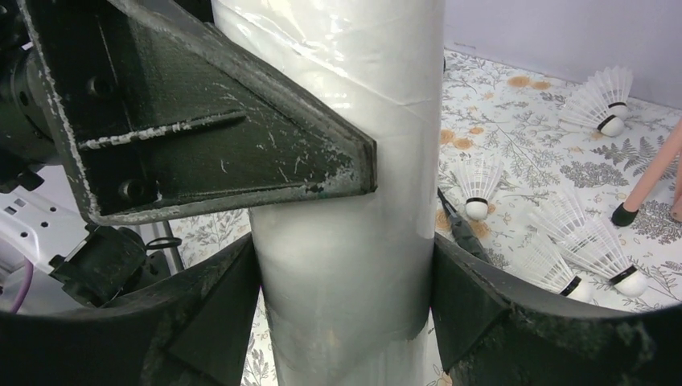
[request] Find the displacement vector from the gripper fingertips to the white shuttlecock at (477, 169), in cm, with components along the camera axes, x right, y down, z forward.
[reply] (19.7, -5.9, 36.2)
[request] Suppose the fingertips of the gripper sit at the origin. Along the camera axes, x right, y down, z forward, where is the white tube, in cm?
[reply] (0.1, -0.4, -5.0)
